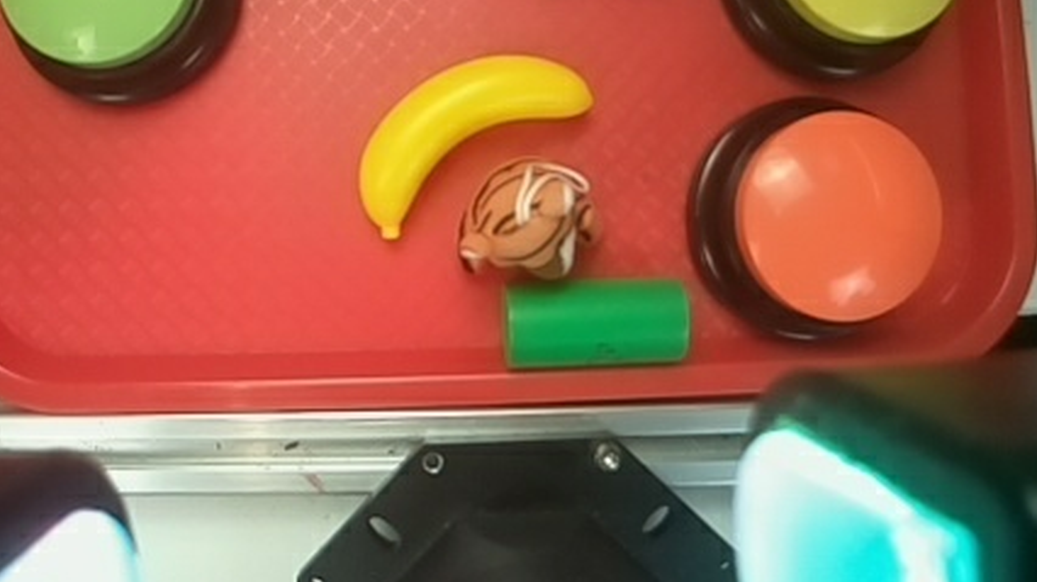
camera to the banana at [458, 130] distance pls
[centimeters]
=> That's 27.7 centimeters.
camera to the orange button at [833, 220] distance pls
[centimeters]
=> That's 26.1 centimeters.
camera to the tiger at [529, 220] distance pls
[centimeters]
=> That's 24.4 centimeters.
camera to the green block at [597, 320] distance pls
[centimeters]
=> That's 26.8 centimeters.
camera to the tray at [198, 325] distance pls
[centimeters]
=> That's 28.9 centimeters.
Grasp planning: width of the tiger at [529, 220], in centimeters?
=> It measures about 4.1 centimeters.
